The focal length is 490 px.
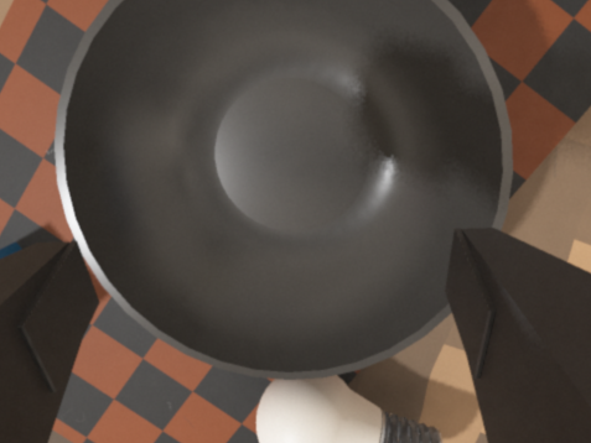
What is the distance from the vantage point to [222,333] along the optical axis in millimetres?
186

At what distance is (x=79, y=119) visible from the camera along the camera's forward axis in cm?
16.3

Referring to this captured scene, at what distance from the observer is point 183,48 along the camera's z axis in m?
0.172

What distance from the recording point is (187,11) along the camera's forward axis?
161 mm

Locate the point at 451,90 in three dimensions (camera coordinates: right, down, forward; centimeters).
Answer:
(5.1, -4.3, 15.6)

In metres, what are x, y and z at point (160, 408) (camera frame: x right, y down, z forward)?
(-0.062, 0.087, 0.239)

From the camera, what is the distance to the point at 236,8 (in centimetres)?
16.4

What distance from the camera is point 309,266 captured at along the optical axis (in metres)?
0.200

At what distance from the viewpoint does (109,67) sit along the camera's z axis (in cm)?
16.2

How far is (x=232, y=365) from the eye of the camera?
0.178m

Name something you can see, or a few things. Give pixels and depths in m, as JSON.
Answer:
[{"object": "bulb", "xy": [345, 436], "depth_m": 0.190}, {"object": "bowl", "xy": [280, 150], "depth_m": 0.191}]
